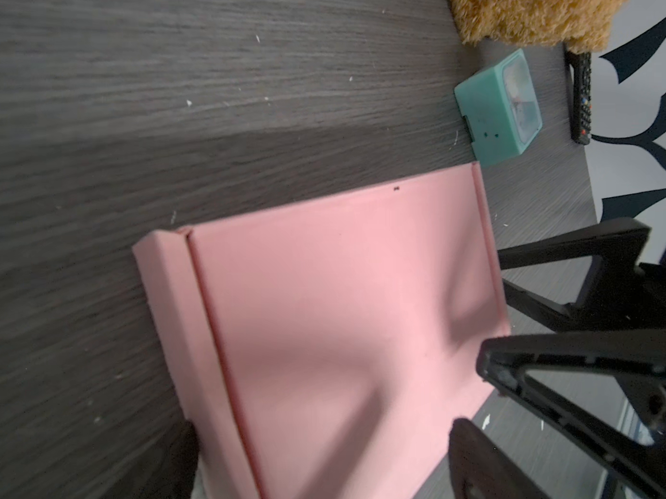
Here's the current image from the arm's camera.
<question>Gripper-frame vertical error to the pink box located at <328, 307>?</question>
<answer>Up 31 mm</answer>
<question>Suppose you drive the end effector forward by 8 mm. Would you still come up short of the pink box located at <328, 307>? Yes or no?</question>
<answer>Yes</answer>
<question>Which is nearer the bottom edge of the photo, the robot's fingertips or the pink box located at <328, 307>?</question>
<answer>The robot's fingertips</answer>
